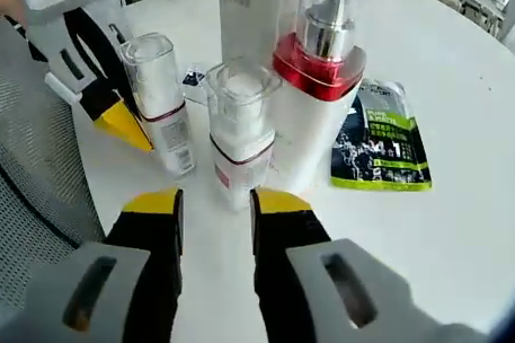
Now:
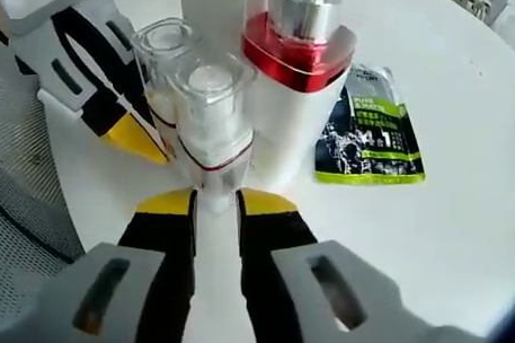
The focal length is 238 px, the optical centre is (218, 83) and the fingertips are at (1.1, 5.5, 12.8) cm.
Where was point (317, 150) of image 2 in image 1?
[333, 157]
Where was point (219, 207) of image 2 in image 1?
[238, 203]
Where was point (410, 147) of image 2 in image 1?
[418, 157]
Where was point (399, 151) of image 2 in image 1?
[408, 161]
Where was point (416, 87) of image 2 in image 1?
[426, 99]
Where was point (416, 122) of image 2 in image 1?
[425, 135]
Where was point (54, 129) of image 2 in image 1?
[79, 128]
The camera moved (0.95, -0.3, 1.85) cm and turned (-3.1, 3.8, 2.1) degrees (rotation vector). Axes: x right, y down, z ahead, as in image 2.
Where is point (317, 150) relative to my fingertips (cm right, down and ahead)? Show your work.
Same point in image 1: (333, 157)
Lens distortion: too large to triangulate
Depth: about 18.1 cm
Right of the camera: about 8.2 cm
Down from the camera: about 5.6 cm
Offset = (right, down, depth) - fingertips = (8.2, 5.6, 18.1) - (1.1, 5.5, 12.8) = (7.1, 0.1, 5.3) cm
Between the fingers? no
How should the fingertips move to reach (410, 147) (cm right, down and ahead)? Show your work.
Same point in image 1: (418, 157)
Lens distortion: too large to triangulate
Depth: about 16.8 cm
Right of the camera: about 18.5 cm
Down from the camera: about 6.2 cm
Offset = (right, down, depth) - fingertips = (18.5, 6.2, 16.8) - (1.1, 5.5, 12.8) = (17.4, 0.7, 4.0) cm
Between the fingers? no
